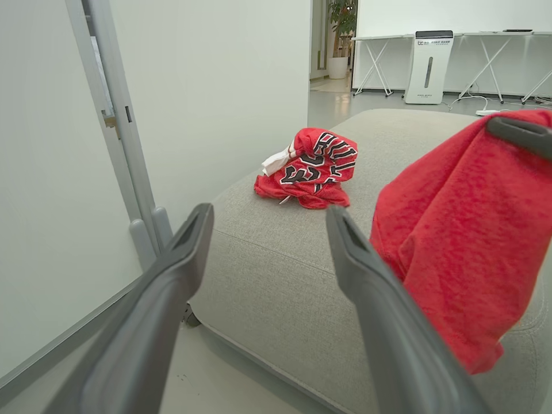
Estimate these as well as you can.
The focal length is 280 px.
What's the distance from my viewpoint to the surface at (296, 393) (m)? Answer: 0.553
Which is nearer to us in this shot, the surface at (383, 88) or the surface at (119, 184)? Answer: surface at (119, 184)
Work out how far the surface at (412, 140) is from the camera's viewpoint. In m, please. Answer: 0.729
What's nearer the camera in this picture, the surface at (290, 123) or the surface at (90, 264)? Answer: surface at (90, 264)
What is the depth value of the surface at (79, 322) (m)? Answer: 0.609
